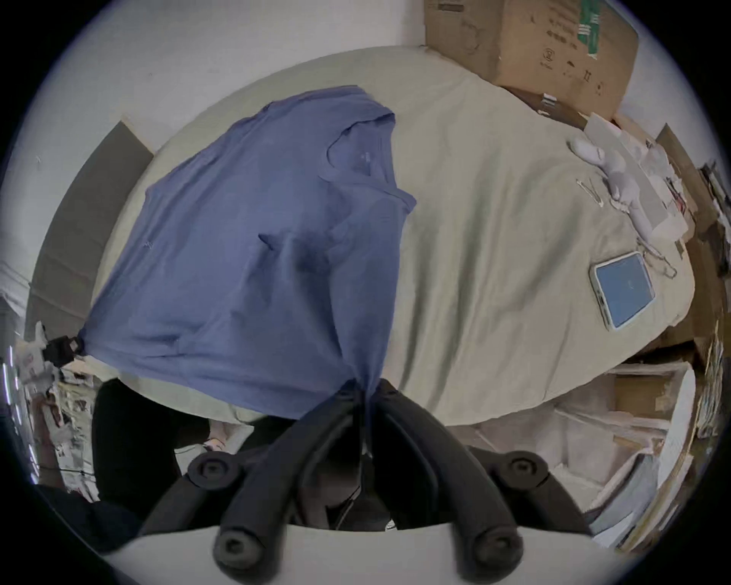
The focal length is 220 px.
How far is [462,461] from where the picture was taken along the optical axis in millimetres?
46

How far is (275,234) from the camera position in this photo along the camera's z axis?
6.73 inches

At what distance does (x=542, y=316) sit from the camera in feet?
0.49

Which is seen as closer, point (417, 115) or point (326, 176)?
point (326, 176)

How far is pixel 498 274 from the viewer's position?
16.6 centimetres

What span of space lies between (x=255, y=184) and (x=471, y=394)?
286mm

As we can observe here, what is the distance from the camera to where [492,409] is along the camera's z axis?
0.484ft

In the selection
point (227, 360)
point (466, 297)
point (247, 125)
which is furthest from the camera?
point (247, 125)

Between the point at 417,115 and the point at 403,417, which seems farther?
the point at 417,115

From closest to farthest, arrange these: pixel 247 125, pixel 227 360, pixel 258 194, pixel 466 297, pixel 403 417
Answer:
pixel 403 417, pixel 227 360, pixel 466 297, pixel 258 194, pixel 247 125

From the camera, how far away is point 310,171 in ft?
0.62

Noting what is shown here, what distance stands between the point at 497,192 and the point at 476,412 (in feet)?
0.72

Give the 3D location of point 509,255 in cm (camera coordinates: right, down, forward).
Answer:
(13.3, -3.4, 16.9)

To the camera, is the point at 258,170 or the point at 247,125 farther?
the point at 247,125

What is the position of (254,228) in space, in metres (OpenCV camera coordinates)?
(-0.102, -0.059, 0.177)

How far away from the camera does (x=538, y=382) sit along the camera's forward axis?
0.14 metres

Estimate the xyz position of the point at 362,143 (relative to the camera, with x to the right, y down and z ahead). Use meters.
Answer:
(-0.003, -0.166, 0.203)

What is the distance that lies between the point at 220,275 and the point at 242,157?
160mm

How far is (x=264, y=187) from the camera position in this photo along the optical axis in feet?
0.62

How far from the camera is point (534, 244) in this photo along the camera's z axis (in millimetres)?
168

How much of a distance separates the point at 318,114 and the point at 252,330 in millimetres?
270

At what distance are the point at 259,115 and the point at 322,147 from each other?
0.544ft

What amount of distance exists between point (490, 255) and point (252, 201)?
23.4 cm
